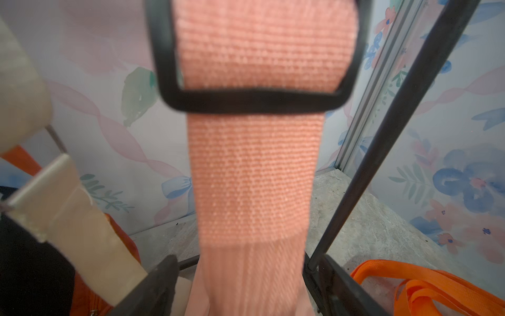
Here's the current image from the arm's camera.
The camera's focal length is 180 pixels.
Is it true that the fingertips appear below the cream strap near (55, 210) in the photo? Yes.
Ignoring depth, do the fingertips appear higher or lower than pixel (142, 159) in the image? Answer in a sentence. The fingertips are lower in the image.
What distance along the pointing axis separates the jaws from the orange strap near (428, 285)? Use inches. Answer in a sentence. Only counting the approach direction, the orange strap near (428, 285) is forward of the fingertip plane by 4.2 inches.
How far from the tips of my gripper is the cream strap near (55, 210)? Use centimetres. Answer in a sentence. Right now, the cream strap near (55, 210) is 9.9 centimetres from the gripper tips.
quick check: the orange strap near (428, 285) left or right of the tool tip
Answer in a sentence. The orange strap near (428, 285) lies to the gripper's right.
